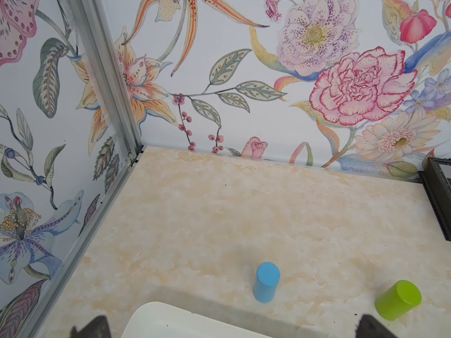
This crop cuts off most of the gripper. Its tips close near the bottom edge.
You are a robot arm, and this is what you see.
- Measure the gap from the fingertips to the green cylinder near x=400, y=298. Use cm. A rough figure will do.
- 30 cm
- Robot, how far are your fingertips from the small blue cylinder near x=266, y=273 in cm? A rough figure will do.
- 23 cm
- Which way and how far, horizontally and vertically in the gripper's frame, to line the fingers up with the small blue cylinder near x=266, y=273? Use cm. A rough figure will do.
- right: 4 cm / down: 14 cm
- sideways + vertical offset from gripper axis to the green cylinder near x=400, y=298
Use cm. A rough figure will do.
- right: 20 cm / down: 16 cm
